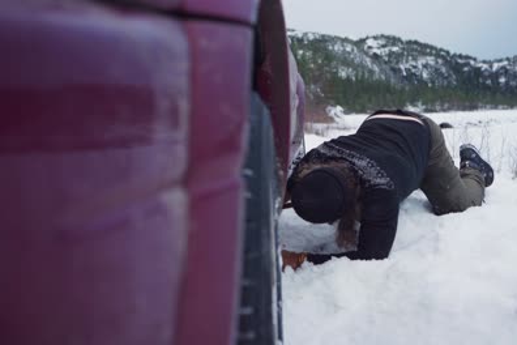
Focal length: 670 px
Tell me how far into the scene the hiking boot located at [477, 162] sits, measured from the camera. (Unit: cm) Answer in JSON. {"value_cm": 402.6}
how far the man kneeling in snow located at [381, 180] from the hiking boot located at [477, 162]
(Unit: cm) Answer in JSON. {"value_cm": 141.0}
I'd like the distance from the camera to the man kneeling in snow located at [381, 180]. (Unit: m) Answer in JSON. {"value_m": 2.811}
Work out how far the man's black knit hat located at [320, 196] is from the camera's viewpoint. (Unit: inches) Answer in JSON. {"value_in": 106.1}
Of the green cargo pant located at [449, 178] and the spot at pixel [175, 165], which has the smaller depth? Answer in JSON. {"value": "spot at pixel [175, 165]"}
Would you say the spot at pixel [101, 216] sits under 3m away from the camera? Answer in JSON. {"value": true}
